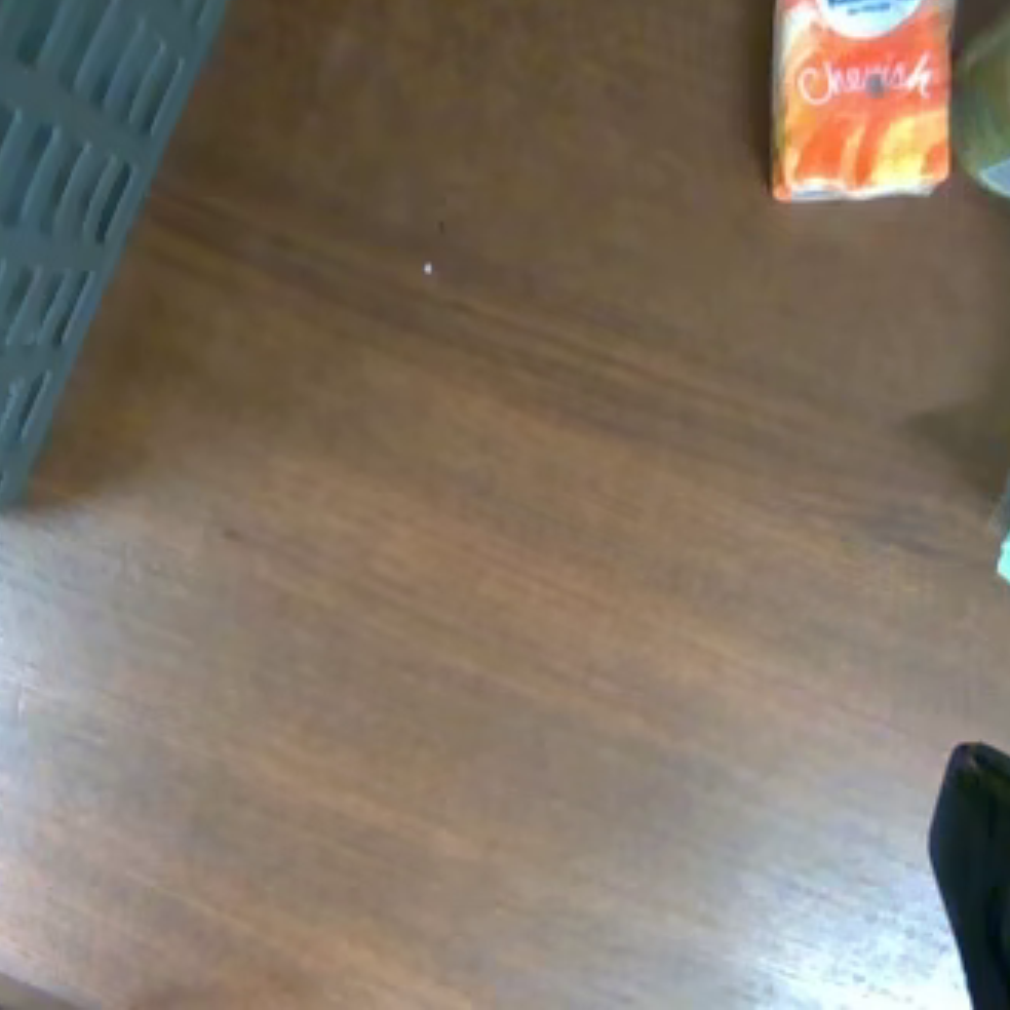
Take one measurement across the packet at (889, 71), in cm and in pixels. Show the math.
True size ≈ 5.3 cm
Edges: (778, 68), (950, 73)
Size in the image = √((950 − 778)² + (73 − 68)²) = 172 px
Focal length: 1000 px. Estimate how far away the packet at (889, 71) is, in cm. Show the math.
Distance = focal length × true size / size in the image = 1000 × 5.3 / 172 = 30.8 cm
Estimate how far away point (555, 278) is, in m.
0.36
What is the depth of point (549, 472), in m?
0.36
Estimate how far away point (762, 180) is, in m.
0.35
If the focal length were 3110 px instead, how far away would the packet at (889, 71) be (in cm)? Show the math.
Distance = focal length × true size / size in the image = 3110 × 5.3 / 172 = 95.8 cm
